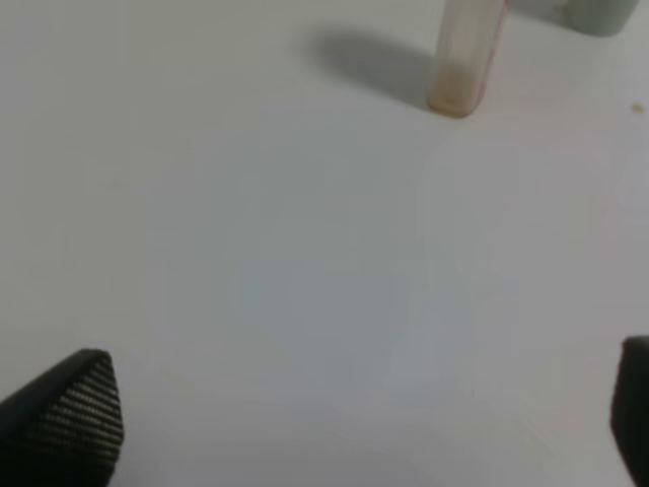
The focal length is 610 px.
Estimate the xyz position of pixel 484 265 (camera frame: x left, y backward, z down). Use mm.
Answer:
(-87, -336, 14)

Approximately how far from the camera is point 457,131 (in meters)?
0.41

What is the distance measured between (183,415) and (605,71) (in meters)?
0.38

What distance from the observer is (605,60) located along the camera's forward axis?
46.6cm

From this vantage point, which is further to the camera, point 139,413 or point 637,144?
point 637,144

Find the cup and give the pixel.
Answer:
(603, 12)

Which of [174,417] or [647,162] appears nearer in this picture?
[174,417]

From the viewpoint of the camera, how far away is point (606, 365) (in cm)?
29.7

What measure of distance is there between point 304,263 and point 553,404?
14.0 cm

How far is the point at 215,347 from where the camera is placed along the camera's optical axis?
11.78 inches

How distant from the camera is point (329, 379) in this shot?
0.29 metres

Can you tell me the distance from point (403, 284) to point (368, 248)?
0.03m

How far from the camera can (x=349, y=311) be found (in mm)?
314

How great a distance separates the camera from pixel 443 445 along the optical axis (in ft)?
0.89

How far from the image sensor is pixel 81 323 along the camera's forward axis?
0.31 meters

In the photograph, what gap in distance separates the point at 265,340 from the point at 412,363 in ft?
0.24

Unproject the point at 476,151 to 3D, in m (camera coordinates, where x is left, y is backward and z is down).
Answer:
(-0.098, -0.397, -0.057)
